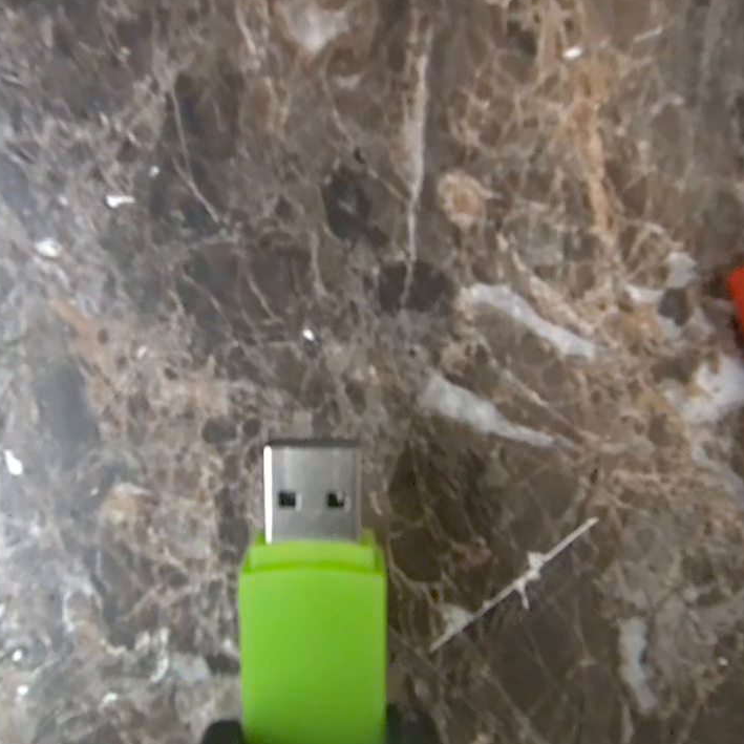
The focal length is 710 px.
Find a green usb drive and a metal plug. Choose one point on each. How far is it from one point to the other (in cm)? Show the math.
Green usb drive: pixel (314, 634), depth ≈ 8.7 cm
Metal plug: pixel (311, 489), depth ≈ 8.7 cm
Offset in the image plane ≈ 1.7 cm
Depth offset = 8.7 - 8.7 = 0.0 cm
Distance = √(offset in the image plane² + depth offset²) = √(1.7² + 0.0²) = 1.7 cm
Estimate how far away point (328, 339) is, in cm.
11.8
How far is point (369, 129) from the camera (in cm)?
11.6
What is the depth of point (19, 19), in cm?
11.5
